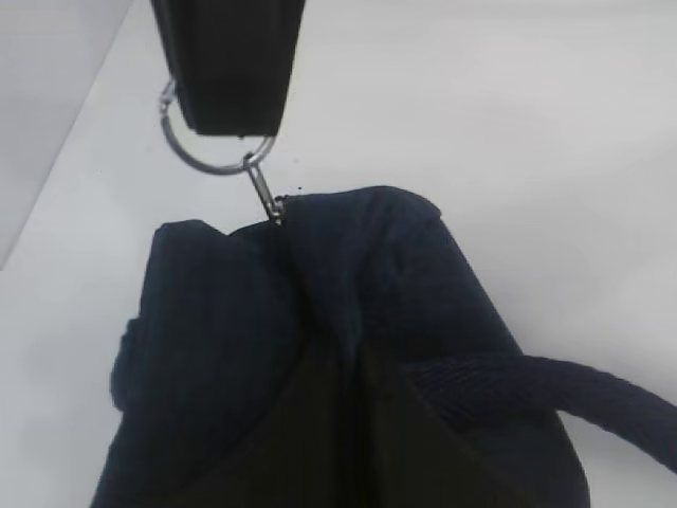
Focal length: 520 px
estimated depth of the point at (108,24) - 18.5in.
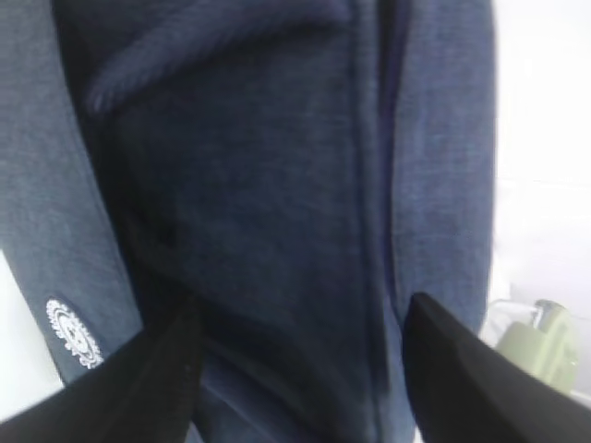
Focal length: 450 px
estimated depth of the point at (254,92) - 3.8in.
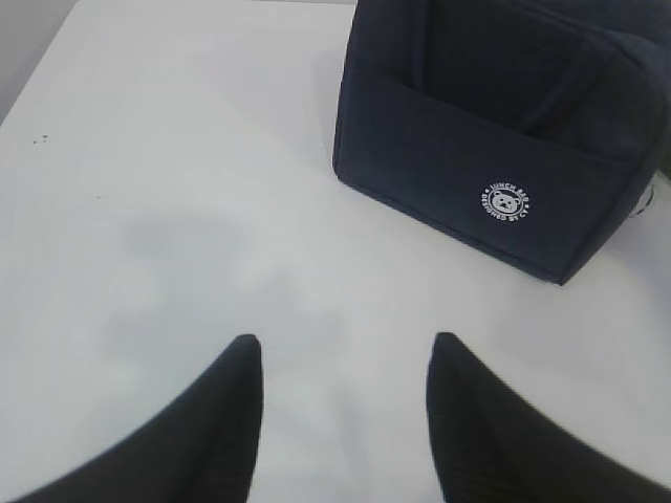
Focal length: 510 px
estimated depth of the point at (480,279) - 16.2in.
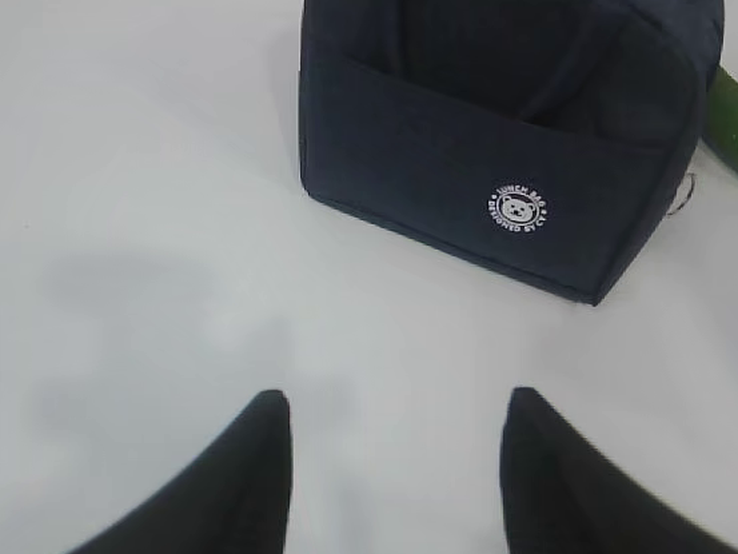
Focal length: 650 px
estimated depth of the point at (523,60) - 12.6in.
